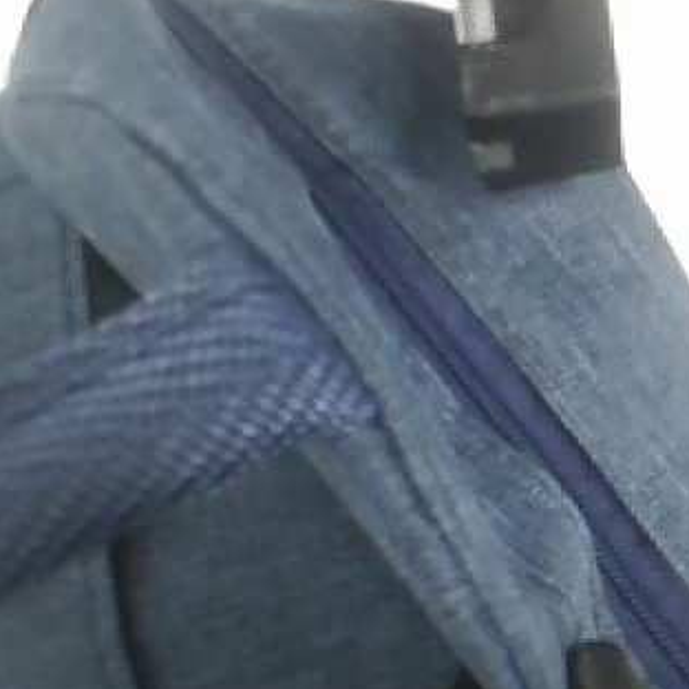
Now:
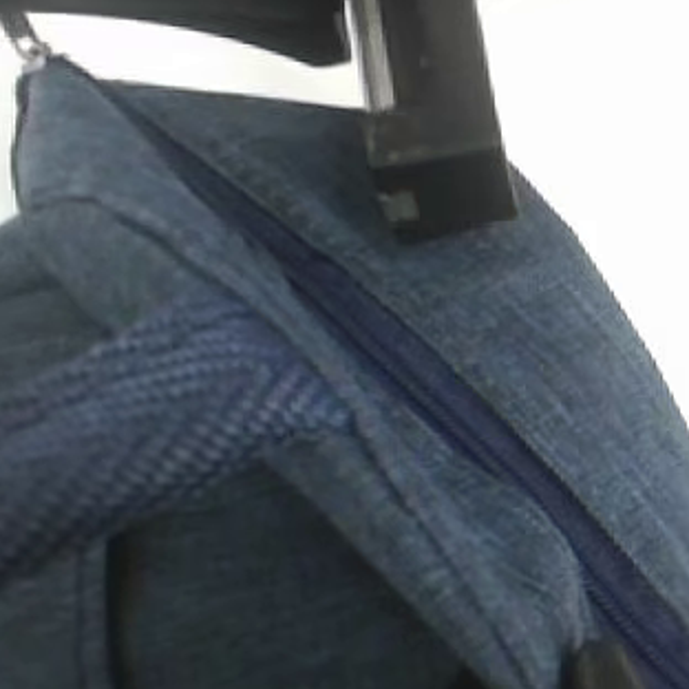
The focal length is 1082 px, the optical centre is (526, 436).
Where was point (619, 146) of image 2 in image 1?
[667, 62]
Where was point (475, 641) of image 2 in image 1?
moved
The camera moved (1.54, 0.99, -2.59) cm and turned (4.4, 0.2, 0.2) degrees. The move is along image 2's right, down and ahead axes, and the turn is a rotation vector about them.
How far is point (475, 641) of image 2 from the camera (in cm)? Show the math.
Same point in image 1: it moved, so can't triangulate
Depth by eye ≈ 10.6 cm
